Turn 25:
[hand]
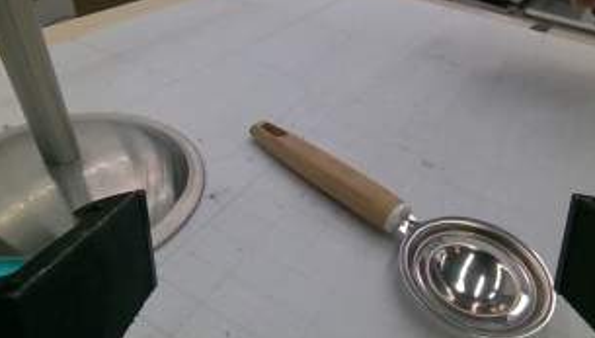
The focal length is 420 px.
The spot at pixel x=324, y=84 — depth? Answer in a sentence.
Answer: The camera is separated from the spot at pixel x=324, y=84 by 372mm.
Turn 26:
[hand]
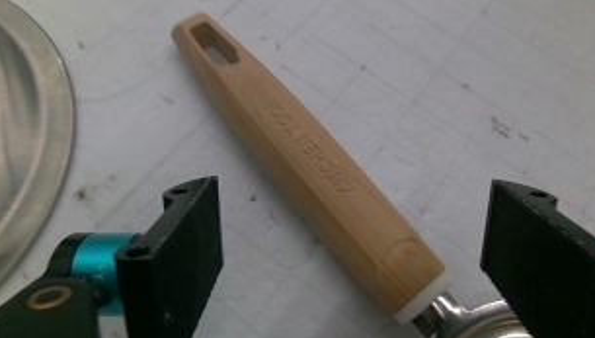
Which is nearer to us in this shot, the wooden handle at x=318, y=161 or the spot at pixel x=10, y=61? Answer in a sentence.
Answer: Between the wooden handle at x=318, y=161 and the spot at pixel x=10, y=61, the one closer to the camera is the wooden handle at x=318, y=161.
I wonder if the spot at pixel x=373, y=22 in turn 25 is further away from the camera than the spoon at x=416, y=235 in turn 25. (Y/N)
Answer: Y
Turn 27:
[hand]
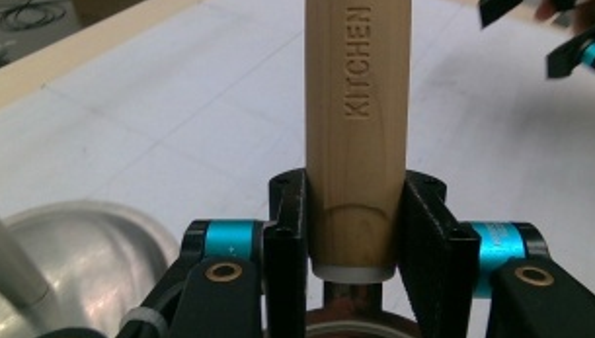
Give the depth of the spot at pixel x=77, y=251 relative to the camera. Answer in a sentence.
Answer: Looking through the camera, the spot at pixel x=77, y=251 is about 246mm away.
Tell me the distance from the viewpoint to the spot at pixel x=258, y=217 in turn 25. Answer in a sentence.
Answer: In camera coordinates, the spot at pixel x=258, y=217 in turn 25 has a depth of 237mm.
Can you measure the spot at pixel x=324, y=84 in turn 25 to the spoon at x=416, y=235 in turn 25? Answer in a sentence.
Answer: In the real scene, the spot at pixel x=324, y=84 in turn 25 and the spoon at x=416, y=235 in turn 25 are separated by 190mm, point to point.
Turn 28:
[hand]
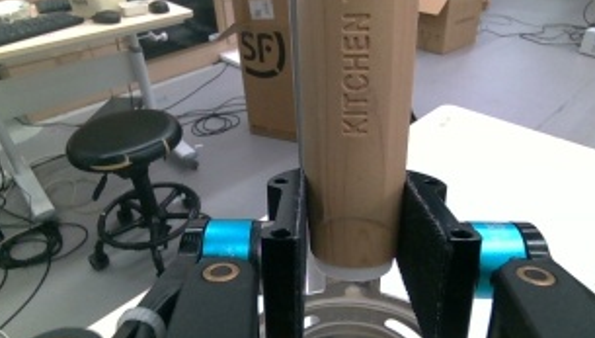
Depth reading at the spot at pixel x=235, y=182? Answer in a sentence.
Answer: Seen from the camera, the spot at pixel x=235, y=182 lies at a depth of 1741mm.
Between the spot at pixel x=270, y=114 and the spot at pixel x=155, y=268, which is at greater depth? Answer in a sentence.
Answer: Checking the spot at pixel x=270, y=114 against the spot at pixel x=155, y=268, the farther from the camera turns out to be the spot at pixel x=270, y=114.
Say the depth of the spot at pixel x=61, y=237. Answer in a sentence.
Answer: The camera sees the spot at pixel x=61, y=237 at a depth of 1491mm.
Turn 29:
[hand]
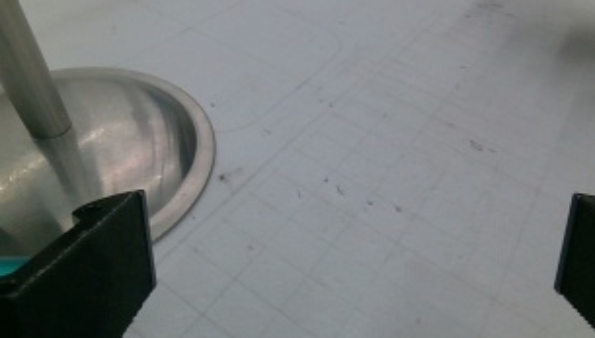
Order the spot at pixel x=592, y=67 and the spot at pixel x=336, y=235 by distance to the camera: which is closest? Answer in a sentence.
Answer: From the camera's viewpoint, the closer of the spot at pixel x=592, y=67 and the spot at pixel x=336, y=235 is the spot at pixel x=336, y=235.
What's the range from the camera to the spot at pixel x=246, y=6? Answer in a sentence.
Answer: Along the camera's viewing axis, the spot at pixel x=246, y=6 is 338mm out.
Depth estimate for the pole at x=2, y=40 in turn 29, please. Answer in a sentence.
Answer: The camera is separated from the pole at x=2, y=40 in turn 29 by 164mm.
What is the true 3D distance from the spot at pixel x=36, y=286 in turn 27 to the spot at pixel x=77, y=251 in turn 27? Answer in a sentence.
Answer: The vector from the spot at pixel x=36, y=286 in turn 27 to the spot at pixel x=77, y=251 in turn 27 has a length of 39mm.
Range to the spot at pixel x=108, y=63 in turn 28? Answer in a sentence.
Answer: The camera sees the spot at pixel x=108, y=63 in turn 28 at a depth of 1897mm.
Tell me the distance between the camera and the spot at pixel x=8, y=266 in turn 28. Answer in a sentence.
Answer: The z-distance from the camera to the spot at pixel x=8, y=266 in turn 28 is 1393mm.
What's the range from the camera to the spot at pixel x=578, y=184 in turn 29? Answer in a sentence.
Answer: The camera is separated from the spot at pixel x=578, y=184 in turn 29 by 230mm.
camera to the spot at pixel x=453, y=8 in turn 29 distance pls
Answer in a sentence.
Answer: The distance between the camera and the spot at pixel x=453, y=8 in turn 29 comes out to 368mm.
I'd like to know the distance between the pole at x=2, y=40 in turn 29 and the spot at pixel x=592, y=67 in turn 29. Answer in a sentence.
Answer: The pole at x=2, y=40 in turn 29 and the spot at pixel x=592, y=67 in turn 29 are 373mm apart.
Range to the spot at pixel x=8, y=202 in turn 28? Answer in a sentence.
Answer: The spot at pixel x=8, y=202 in turn 28 appears at a camera distance of 1653mm.
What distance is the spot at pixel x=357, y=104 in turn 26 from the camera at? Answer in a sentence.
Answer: As far as I can tell, the spot at pixel x=357, y=104 in turn 26 is 155mm from the camera.
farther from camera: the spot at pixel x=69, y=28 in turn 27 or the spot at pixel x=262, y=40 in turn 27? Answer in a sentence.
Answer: Checking the spot at pixel x=69, y=28 in turn 27 against the spot at pixel x=262, y=40 in turn 27, the farther from the camera turns out to be the spot at pixel x=69, y=28 in turn 27.
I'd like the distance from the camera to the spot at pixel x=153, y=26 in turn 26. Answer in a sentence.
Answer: Relative to the camera, the spot at pixel x=153, y=26 in turn 26 sits at a depth of 161mm.
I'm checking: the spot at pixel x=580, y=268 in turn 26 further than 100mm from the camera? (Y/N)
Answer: N
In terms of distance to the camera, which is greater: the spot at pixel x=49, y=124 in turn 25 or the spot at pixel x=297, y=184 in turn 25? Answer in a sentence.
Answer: Of the spot at pixel x=49, y=124 in turn 25 and the spot at pixel x=297, y=184 in turn 25, the more distant from the viewpoint is the spot at pixel x=297, y=184 in turn 25.
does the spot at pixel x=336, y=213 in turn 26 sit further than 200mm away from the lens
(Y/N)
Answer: N
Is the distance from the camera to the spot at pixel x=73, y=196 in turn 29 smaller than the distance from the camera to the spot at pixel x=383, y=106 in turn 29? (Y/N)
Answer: Y
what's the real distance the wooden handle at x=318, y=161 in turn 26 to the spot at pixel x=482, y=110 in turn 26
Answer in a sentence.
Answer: The distance of the wooden handle at x=318, y=161 in turn 26 from the spot at pixel x=482, y=110 in turn 26 is about 76mm.
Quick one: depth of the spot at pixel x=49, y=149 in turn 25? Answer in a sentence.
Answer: The distance from the camera to the spot at pixel x=49, y=149 in turn 25 is 225mm.
